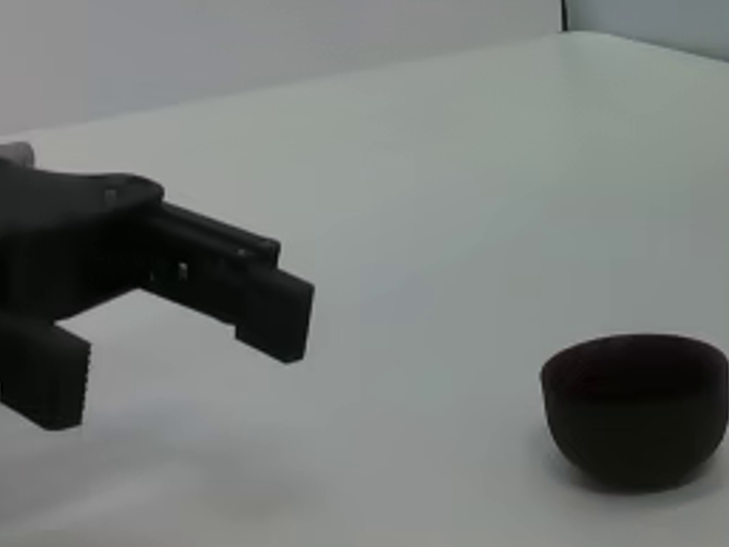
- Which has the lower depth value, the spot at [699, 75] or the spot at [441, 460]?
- In this photo, of the spot at [699, 75] and the spot at [441, 460], the one closer to the camera is the spot at [441, 460].
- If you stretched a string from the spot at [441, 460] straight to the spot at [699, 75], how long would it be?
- The Euclidean distance from the spot at [441, 460] to the spot at [699, 75] measures 47.9 cm.
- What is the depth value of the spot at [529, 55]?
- Measured from the camera, the spot at [529, 55] is 99.3 cm away.
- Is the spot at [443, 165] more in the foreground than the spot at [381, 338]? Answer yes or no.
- no
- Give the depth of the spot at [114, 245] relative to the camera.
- The range from the camera to the spot at [114, 245] is 44.5 cm.
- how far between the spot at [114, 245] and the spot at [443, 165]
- In the real scene, the spot at [114, 245] and the spot at [443, 165] are separated by 35.0 cm, point to point.
